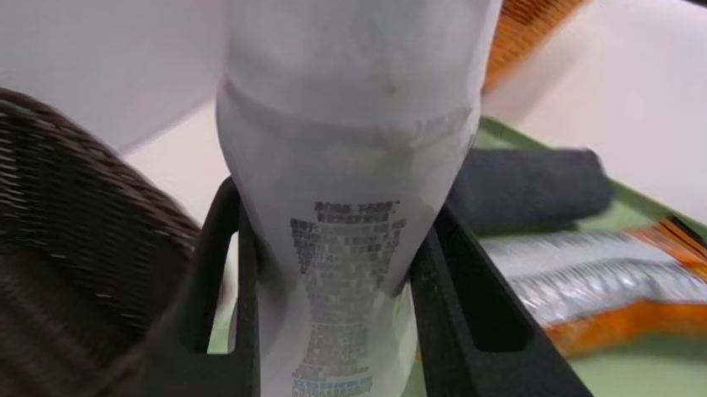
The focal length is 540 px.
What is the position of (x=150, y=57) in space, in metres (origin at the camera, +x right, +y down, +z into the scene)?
(-0.149, -0.104, 0.382)

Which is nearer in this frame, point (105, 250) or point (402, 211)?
point (402, 211)

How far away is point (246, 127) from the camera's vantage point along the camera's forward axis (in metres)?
0.109

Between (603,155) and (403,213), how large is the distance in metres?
0.412

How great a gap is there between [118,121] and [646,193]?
0.410 m

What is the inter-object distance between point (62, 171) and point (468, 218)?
25.3 cm

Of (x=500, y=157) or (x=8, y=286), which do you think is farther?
(x=500, y=157)

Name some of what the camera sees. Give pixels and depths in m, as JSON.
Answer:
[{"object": "white tube", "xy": [325, 337], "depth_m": 0.137}]

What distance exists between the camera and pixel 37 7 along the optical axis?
0.951 feet

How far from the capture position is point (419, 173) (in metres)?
0.111

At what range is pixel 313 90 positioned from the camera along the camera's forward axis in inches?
3.84

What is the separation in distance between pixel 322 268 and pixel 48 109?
220mm

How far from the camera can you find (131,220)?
0.251m

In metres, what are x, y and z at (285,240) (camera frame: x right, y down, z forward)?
(-0.016, 0.010, 0.121)

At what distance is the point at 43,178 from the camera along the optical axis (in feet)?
0.908

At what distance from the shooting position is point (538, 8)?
0.575 metres

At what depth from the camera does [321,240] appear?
11.8 cm

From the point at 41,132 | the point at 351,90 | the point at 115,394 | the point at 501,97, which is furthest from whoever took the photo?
the point at 501,97
